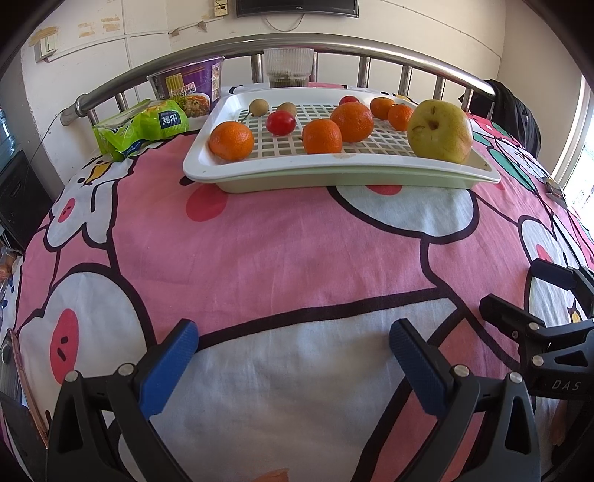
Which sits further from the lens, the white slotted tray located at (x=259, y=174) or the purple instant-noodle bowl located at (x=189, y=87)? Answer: the purple instant-noodle bowl
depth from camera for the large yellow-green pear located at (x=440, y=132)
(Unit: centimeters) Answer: 14.8 cm
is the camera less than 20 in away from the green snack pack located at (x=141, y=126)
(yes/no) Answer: yes
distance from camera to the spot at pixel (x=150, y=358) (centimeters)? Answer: 7.1 cm
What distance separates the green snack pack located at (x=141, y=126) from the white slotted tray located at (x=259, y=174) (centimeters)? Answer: 23.2 cm
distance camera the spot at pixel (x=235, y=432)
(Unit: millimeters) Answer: 80 mm
